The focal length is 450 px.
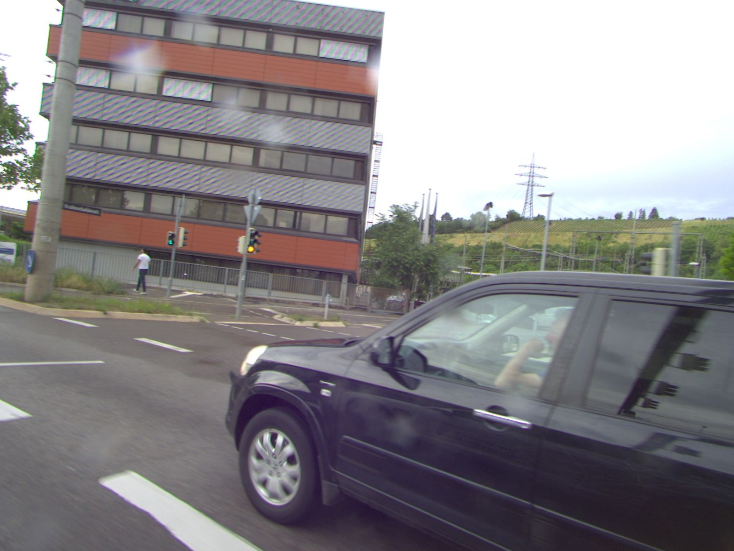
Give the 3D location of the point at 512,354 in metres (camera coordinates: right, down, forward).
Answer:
(1.11, 0.58, 3.45)

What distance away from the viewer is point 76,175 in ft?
104

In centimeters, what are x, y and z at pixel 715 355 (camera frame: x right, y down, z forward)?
(132, 29, 171)

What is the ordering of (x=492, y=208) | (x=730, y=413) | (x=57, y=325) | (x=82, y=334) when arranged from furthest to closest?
(x=492, y=208)
(x=57, y=325)
(x=82, y=334)
(x=730, y=413)

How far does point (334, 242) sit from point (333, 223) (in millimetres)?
1527

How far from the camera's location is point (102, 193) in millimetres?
32102

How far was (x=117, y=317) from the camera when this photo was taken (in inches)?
464

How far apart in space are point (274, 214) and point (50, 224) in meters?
20.8

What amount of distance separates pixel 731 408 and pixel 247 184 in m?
31.6

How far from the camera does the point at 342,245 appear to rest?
31620mm

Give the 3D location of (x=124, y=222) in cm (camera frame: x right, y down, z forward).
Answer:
(-1672, -349, 3143)

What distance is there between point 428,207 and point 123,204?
2153 centimetres

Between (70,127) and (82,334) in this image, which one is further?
(70,127)

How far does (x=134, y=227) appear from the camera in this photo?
3145 cm

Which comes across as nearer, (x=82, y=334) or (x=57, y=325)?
(x=82, y=334)

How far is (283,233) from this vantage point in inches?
1244

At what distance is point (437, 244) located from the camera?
30905 millimetres

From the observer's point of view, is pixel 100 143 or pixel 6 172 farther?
pixel 100 143

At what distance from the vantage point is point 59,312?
10.8 metres

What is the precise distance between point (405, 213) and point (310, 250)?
7203 millimetres

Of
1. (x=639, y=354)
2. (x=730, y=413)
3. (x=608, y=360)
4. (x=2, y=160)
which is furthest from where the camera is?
(x=2, y=160)

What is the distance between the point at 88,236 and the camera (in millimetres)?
31402

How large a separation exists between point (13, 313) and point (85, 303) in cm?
237
